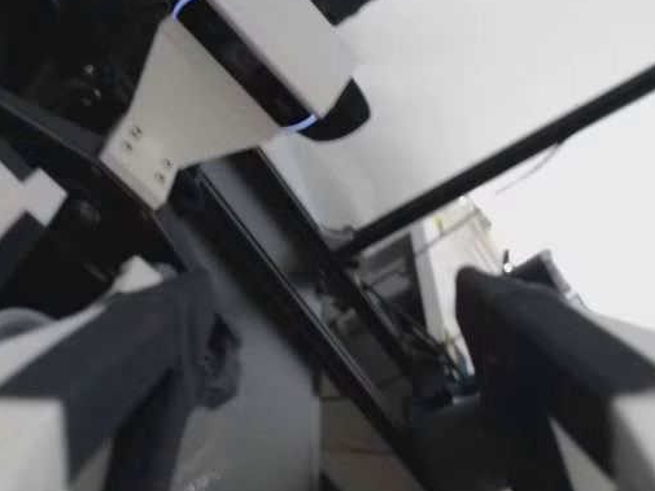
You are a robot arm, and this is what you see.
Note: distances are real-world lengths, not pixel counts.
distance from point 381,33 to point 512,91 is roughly 14 centimetres
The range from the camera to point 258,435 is 55 centimetres.
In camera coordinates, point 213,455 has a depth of 49 centimetres.
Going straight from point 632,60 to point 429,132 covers 21 centimetres.
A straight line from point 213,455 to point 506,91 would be 50 centimetres long.
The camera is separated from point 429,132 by 84 centimetres.
